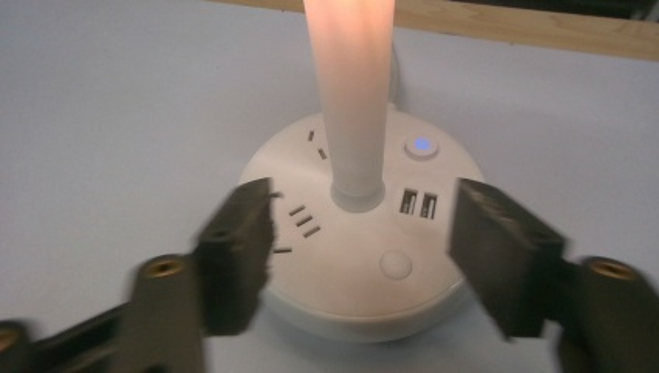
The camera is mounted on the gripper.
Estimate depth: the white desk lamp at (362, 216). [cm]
Maybe 14.4 centimeters.
